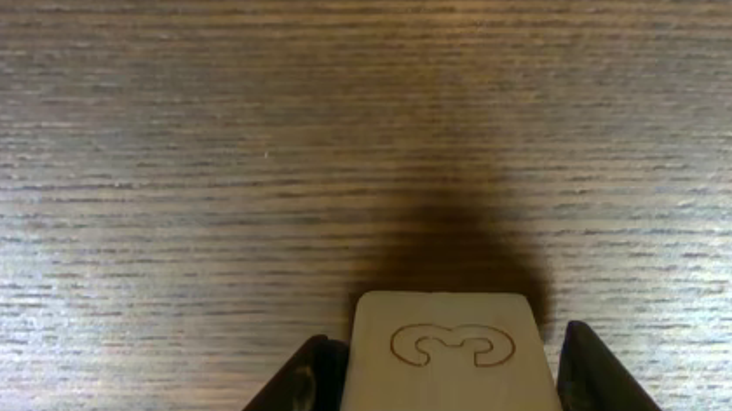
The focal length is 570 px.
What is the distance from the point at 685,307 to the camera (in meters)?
0.097

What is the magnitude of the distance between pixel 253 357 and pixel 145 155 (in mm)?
41

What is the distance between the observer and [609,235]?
92 mm

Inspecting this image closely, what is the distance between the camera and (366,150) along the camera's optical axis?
0.298 ft

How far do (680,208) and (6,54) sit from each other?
4.30 inches

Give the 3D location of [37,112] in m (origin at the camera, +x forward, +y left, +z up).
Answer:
(0.094, 0.051, 0.015)

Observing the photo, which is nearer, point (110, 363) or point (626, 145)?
point (626, 145)

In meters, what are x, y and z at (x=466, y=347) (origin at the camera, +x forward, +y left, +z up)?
(0.086, -0.015, -0.021)

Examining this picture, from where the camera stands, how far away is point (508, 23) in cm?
8.1

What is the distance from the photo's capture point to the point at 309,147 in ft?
0.300

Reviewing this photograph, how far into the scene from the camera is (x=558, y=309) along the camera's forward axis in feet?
0.325

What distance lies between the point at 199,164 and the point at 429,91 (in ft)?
0.128

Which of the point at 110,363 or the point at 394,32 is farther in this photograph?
the point at 110,363

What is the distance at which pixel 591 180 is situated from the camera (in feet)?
0.291

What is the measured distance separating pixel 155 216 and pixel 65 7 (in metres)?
0.035

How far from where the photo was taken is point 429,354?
85 mm

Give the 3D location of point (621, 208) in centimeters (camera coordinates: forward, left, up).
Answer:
(9.0, -4.3, -0.1)

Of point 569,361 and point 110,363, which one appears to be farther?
point 110,363

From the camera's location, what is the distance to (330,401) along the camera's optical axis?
92mm
